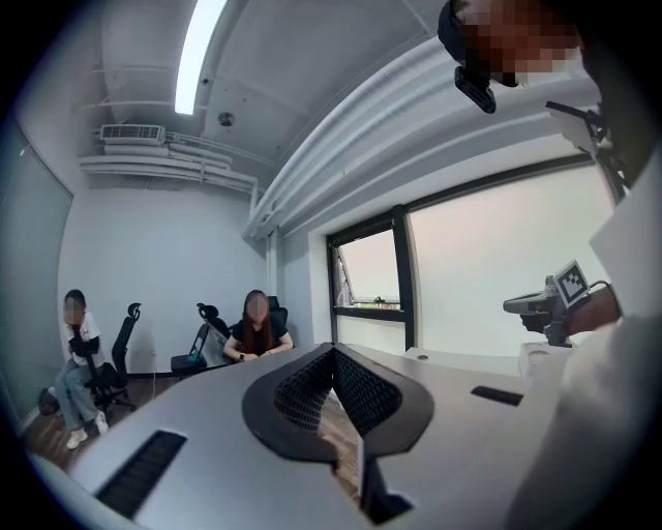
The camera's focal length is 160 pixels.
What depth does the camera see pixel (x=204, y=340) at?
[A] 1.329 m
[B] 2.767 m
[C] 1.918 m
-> A
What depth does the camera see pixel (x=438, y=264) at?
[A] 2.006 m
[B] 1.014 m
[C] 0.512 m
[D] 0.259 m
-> B
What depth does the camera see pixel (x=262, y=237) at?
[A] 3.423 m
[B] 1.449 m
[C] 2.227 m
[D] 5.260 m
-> C
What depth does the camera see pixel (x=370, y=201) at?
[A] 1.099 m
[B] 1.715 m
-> A
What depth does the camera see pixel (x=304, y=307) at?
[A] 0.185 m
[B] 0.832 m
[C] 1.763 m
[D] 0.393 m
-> C
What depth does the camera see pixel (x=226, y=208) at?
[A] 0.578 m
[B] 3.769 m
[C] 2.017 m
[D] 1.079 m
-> C
